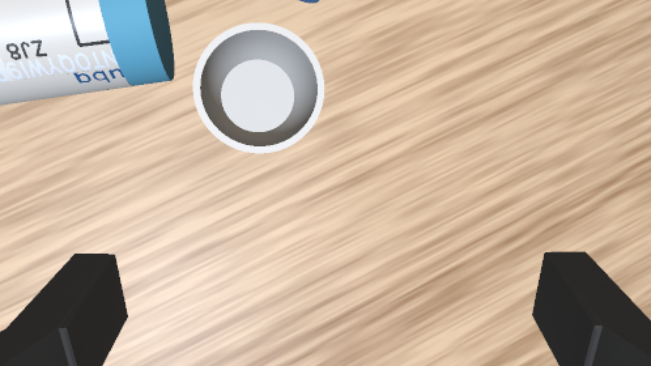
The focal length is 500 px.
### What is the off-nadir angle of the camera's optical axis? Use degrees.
10 deg.

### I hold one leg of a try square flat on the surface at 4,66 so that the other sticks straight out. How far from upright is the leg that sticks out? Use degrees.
41 deg.

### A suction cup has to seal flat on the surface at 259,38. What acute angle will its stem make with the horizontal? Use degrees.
5 deg.

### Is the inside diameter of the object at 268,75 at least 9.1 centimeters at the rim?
No.

